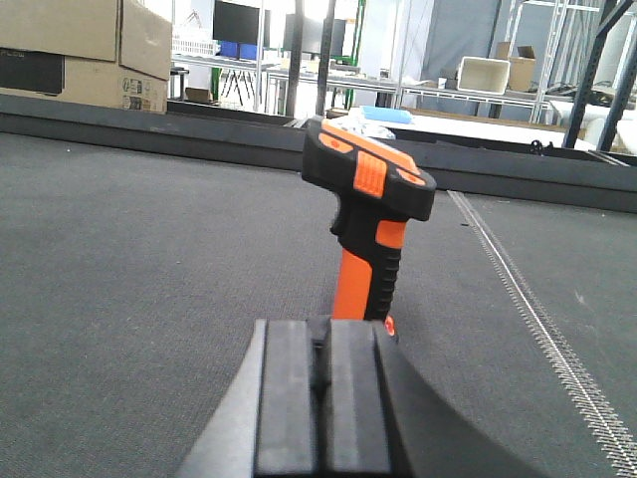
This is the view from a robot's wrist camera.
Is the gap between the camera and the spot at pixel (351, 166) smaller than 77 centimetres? Yes
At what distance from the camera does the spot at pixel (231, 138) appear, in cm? 98 centimetres
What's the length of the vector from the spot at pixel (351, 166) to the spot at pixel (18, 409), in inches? 10 inches
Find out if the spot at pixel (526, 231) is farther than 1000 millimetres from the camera No
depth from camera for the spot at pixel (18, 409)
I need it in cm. 31 centimetres
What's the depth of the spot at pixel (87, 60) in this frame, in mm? 980 millimetres
